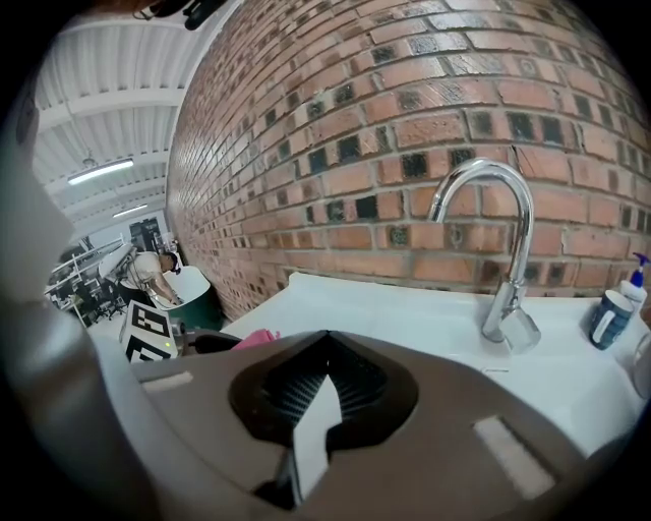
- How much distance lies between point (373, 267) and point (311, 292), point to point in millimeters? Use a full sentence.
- Going straight from point (373, 267) to point (311, 292) covers 197 millimeters.
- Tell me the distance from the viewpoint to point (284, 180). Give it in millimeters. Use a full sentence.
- From where the picture was taken, point (284, 180) is about 384 millimeters away.
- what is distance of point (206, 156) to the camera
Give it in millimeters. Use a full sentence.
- Judging by eye, point (206, 156) is 631 millimeters from the camera.
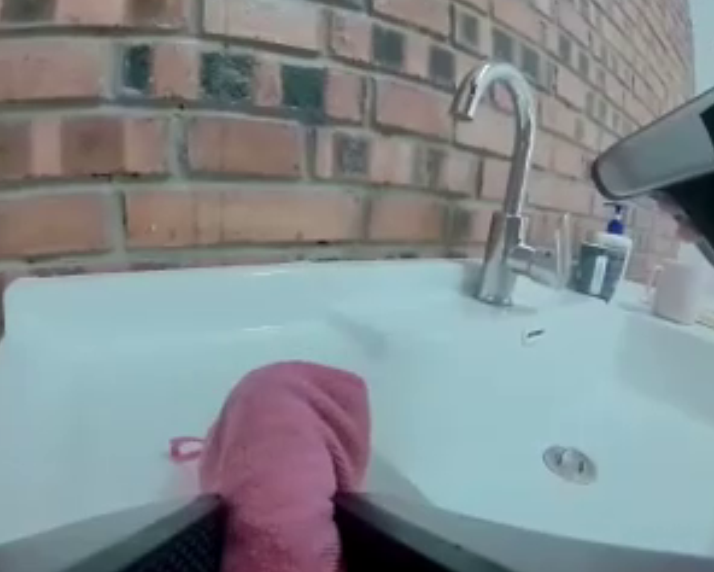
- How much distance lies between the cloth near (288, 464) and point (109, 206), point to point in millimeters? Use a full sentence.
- Going straight from the cloth near (288, 464) to point (109, 206) covers 270 millimeters.
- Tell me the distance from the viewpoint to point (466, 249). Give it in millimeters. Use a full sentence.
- From where the picture was taken, point (466, 249) is about 506 millimeters away.
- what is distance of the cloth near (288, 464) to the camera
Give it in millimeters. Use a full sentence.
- Judging by eye, the cloth near (288, 464) is 89 millimeters from the camera.
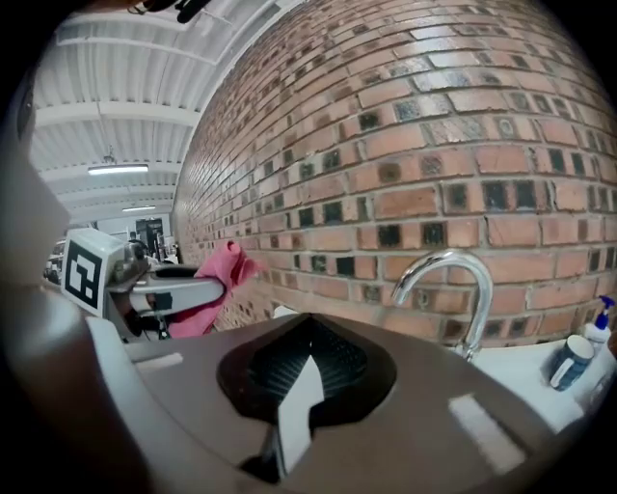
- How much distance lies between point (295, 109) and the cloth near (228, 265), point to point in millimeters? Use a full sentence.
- Going straight from point (295, 109) to the cloth near (228, 265) covers 458 millimeters.
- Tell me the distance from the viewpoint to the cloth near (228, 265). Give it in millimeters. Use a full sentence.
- From where the picture was taken, the cloth near (228, 265) is about 151 millimeters away.
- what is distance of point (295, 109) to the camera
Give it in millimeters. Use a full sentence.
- Judging by eye, point (295, 109) is 334 millimeters from the camera.
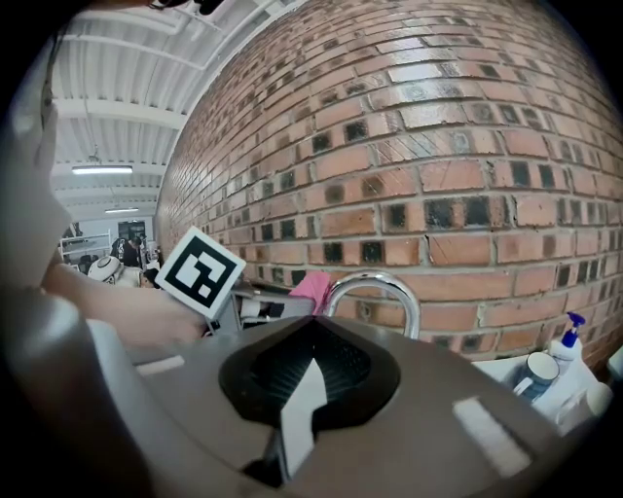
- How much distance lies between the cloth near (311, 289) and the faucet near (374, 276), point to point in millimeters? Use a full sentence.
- Going straight from the cloth near (311, 289) to the faucet near (374, 276) covers 92 millimeters.
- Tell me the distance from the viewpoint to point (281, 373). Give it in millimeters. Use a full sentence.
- From where the picture was taken, point (281, 373) is about 65 millimeters away.
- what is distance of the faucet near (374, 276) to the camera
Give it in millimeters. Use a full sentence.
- Judging by eye, the faucet near (374, 276) is 179 millimeters from the camera.
